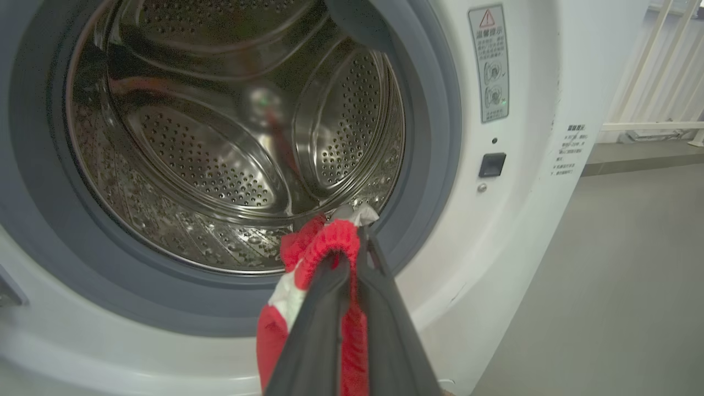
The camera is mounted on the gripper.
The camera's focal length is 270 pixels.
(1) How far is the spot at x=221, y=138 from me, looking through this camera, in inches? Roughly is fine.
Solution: 20
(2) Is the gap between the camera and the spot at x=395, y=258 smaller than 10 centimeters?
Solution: Nope.
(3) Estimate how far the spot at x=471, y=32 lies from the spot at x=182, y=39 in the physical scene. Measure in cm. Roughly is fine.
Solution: 45
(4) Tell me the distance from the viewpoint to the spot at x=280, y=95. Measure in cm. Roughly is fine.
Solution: 49
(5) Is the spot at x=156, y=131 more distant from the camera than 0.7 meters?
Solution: Nope.
